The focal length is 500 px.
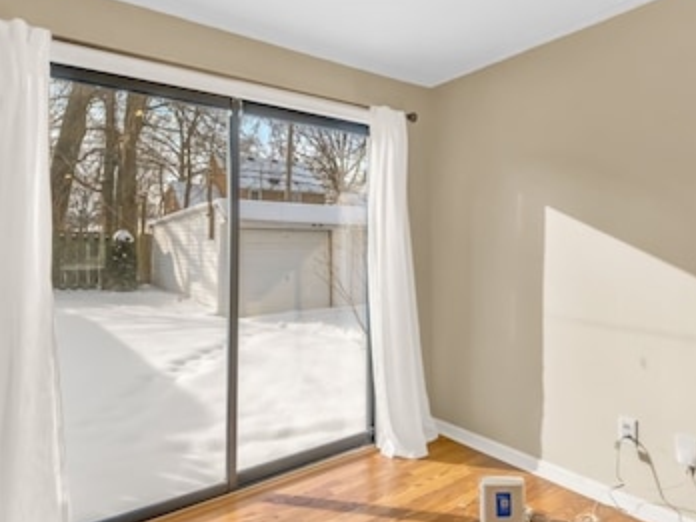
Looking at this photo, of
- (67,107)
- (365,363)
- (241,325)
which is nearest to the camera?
(67,107)

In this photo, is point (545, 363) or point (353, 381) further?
point (353, 381)

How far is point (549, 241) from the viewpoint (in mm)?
2693

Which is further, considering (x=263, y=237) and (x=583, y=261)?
(x=263, y=237)

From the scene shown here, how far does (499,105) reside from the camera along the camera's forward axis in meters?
2.99

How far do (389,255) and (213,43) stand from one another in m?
1.52

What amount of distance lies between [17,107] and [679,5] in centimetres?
284

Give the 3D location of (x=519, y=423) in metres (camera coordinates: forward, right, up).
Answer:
(2.89, 1.05, -0.97)

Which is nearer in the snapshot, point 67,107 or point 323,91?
point 67,107

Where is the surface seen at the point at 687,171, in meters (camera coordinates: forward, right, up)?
(2.03, 1.54, 0.41)

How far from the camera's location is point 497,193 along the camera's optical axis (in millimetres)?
3027

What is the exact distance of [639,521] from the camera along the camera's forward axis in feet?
7.26

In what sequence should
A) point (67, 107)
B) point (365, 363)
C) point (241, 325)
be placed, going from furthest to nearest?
point (365, 363), point (241, 325), point (67, 107)

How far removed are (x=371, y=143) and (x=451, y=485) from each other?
2087 mm

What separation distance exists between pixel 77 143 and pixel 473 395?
2.60 m

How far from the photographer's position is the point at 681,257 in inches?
80.9

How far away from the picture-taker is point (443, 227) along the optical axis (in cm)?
346

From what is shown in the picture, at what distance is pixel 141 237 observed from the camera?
2576mm

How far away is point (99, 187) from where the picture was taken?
2495 millimetres

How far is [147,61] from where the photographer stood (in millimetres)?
2478

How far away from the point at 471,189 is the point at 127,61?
203 centimetres

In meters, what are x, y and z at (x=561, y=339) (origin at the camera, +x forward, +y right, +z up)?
(2.63, 1.20, -0.43)

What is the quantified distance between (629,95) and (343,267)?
193 cm
